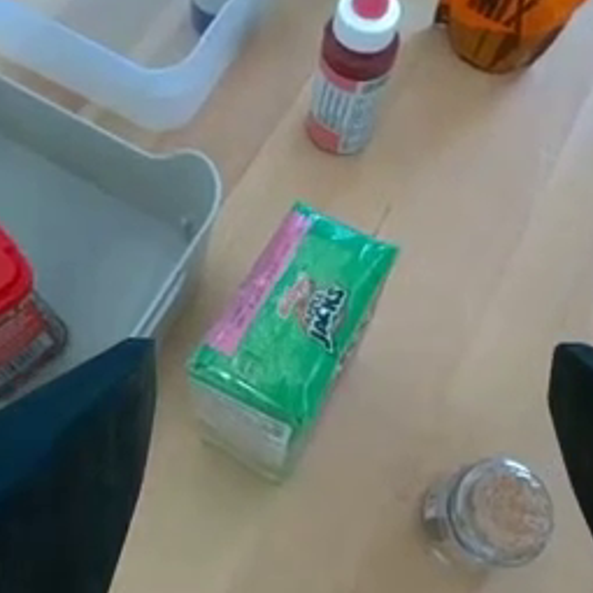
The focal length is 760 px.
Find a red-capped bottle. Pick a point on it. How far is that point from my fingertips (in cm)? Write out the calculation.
Where the fingertips would meet: at (350, 374), depth ≈ 11.0 cm
Red-capped bottle: at (359, 47), depth ≈ 32.5 cm
Forward = object depth - fingertip depth = 32.5 - 11.0 = 21.5 cm
Right of the fingertips ≈ 2.4 cm
Down from the fingertips ≈ -10.3 cm
Distance = √(forward² + right² + down²) = √(21.5² + 2.4² + (-10.3)²) = 24.0 cm
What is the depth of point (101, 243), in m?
0.37
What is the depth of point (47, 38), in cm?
36.4
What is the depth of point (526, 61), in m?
0.42
